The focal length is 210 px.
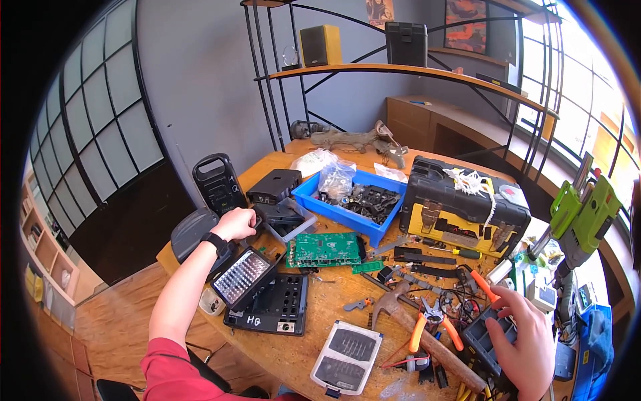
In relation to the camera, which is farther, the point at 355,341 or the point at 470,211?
the point at 470,211

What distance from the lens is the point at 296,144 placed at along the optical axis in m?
1.303

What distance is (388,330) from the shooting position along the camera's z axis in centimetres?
38.6

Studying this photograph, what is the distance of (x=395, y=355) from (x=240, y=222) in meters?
0.437

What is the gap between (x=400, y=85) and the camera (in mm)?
1764

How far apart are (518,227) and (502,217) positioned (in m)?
0.061

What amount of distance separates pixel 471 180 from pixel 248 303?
60.4 centimetres

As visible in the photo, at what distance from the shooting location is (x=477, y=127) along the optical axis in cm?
102.3

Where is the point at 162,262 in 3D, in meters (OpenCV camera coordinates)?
(-0.634, 0.146, 0.552)

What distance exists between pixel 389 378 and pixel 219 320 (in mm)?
418

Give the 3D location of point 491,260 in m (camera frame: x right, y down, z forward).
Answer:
(0.454, 0.108, 0.460)

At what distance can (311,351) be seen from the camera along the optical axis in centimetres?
36.8

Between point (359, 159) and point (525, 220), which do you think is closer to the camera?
point (525, 220)

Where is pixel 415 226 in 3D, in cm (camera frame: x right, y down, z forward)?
(21.7, 0.8, 51.8)

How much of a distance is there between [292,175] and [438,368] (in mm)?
729

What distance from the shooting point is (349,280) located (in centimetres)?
48.2

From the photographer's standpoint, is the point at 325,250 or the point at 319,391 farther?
the point at 325,250

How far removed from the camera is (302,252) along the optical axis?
47.6cm

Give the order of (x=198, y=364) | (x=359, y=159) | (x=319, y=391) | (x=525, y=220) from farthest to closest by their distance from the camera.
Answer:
(x=359, y=159) → (x=198, y=364) → (x=525, y=220) → (x=319, y=391)

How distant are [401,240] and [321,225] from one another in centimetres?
23.9

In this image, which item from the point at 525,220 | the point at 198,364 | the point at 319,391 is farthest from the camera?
the point at 198,364

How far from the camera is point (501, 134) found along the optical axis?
3.158 ft

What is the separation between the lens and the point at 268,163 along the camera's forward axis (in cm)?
91.4
